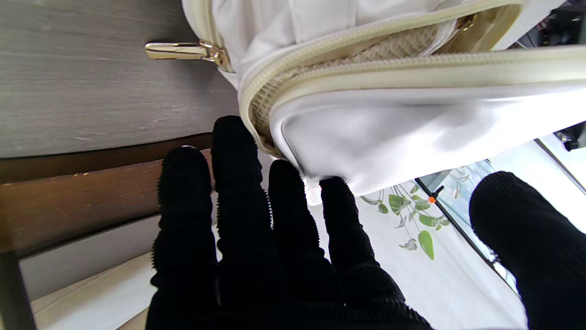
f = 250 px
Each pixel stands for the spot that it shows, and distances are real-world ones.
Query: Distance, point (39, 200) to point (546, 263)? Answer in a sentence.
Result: The distance is about 240 mm.
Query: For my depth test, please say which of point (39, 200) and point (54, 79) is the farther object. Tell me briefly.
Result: Looks like point (39, 200).
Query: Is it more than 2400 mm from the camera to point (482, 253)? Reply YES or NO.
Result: NO
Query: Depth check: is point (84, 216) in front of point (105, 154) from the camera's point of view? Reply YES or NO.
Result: NO
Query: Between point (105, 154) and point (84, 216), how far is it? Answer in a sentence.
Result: I get 70 mm.
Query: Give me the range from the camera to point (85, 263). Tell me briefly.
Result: Around 284 mm.
